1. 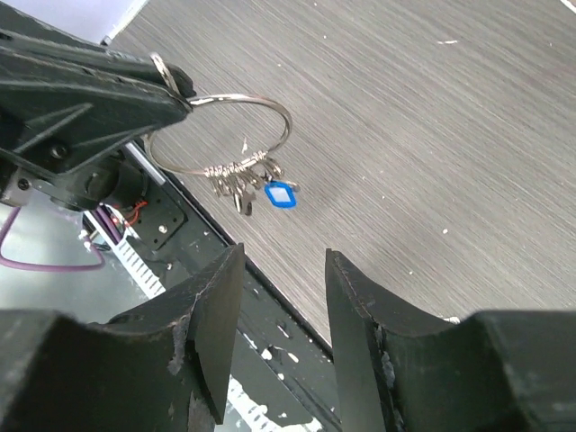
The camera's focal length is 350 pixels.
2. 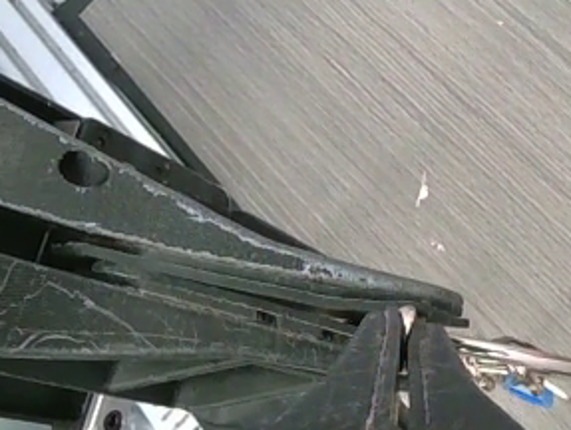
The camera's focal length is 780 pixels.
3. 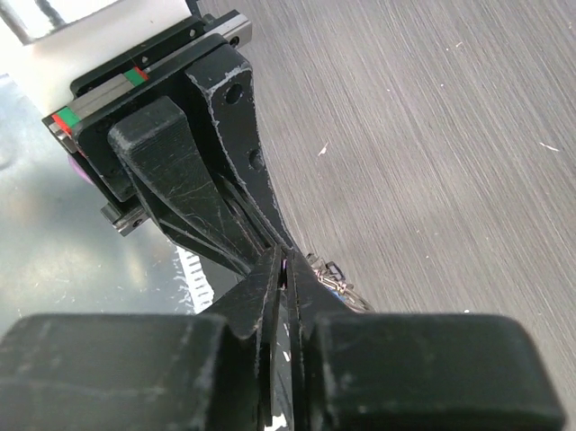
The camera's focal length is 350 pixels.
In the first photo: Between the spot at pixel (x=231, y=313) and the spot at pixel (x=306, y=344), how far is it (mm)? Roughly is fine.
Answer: 326 millimeters
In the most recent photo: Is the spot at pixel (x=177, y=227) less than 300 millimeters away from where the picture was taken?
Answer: yes
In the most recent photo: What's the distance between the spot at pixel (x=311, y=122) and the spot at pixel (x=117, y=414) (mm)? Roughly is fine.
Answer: 496 millimeters
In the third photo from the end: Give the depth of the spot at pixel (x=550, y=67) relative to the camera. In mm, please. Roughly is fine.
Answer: 403 millimeters
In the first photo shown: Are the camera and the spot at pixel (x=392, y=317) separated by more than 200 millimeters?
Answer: no
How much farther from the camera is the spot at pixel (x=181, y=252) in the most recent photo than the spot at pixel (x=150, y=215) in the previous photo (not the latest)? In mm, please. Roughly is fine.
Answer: 332 millimeters
